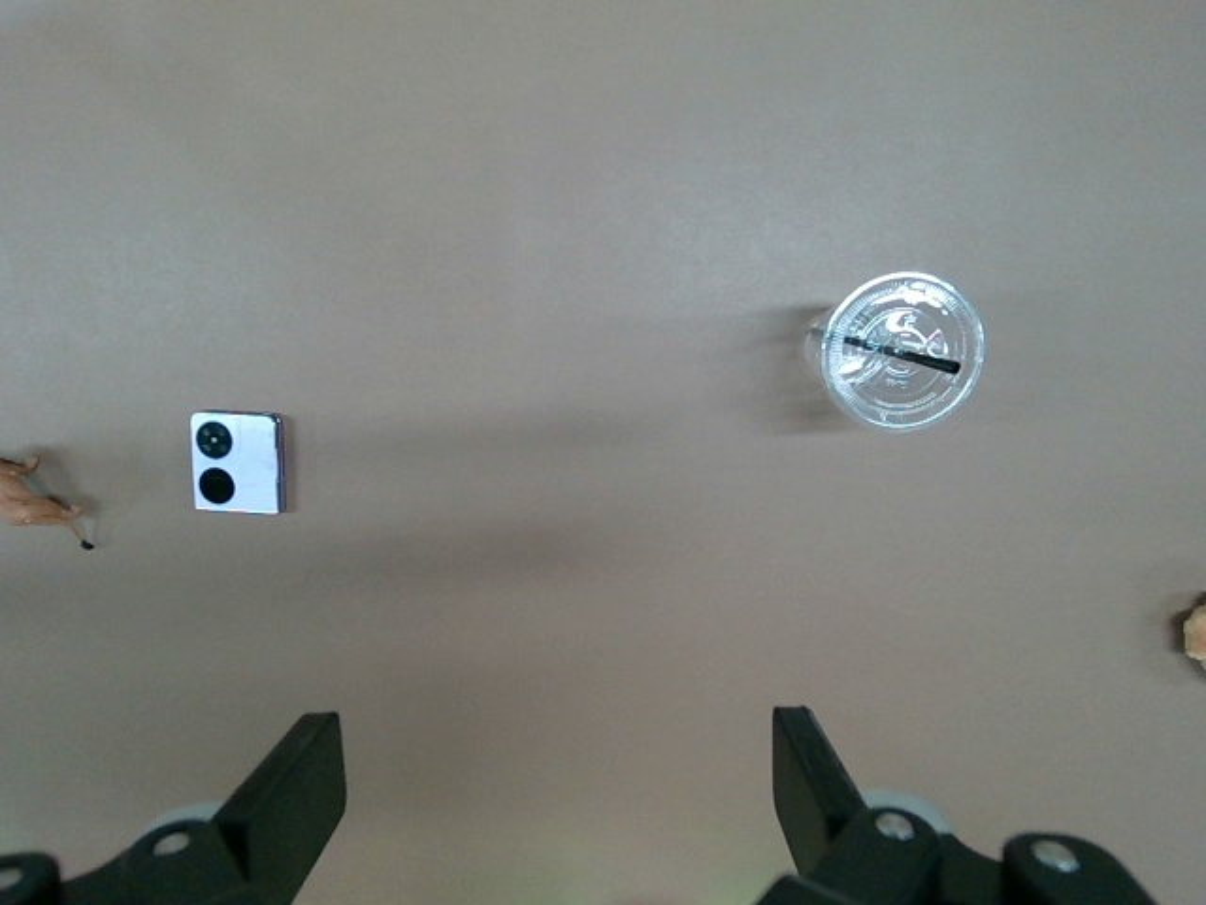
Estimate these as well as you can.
Any idea how far the lion statue located at (x=16, y=500) is from the phone located at (x=238, y=462), in cm? Answer: 19.3
Does the phone have a width larger than 10 cm? Answer: no
How far back from the lens is the phone, in cm? Answer: 61.4
